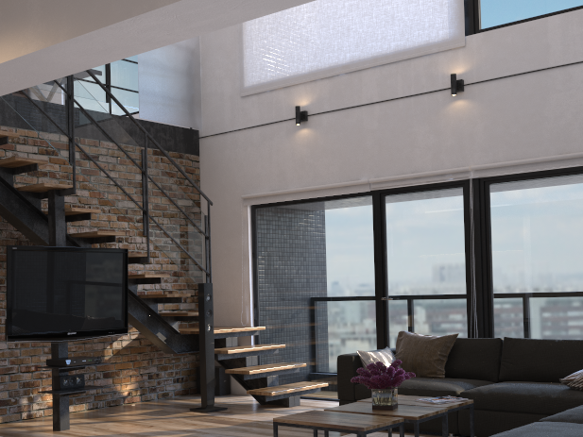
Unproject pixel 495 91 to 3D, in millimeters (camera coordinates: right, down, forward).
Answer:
(1743, -1084, 7327)

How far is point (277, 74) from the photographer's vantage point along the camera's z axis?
29.0 feet

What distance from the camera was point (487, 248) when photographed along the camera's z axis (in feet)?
24.1

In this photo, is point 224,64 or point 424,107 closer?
point 424,107

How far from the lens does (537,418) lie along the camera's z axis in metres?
5.66

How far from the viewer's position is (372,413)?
16.4 ft

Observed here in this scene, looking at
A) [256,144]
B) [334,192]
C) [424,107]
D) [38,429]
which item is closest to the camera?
[38,429]

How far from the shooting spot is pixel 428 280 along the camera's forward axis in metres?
7.71

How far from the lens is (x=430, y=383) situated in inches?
249

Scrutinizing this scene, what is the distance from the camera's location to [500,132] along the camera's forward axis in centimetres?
728

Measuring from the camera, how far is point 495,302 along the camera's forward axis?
7.30m

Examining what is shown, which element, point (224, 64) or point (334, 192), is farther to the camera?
point (224, 64)

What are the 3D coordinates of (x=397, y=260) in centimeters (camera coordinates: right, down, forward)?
(100, 40, 792)

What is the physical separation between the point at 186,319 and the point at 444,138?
3.00 metres

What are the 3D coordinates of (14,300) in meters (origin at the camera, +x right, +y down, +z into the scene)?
(-2.13, 0.63, 6.36)

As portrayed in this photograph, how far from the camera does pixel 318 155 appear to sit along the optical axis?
8449 mm

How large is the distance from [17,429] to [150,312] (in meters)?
1.76

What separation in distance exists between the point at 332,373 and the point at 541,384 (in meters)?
2.67

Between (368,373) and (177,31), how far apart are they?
256 centimetres

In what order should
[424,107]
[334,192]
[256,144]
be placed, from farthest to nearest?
1. [256,144]
2. [334,192]
3. [424,107]

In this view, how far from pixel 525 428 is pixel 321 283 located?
429 centimetres

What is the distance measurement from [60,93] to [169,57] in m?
2.47

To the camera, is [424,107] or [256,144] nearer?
[424,107]
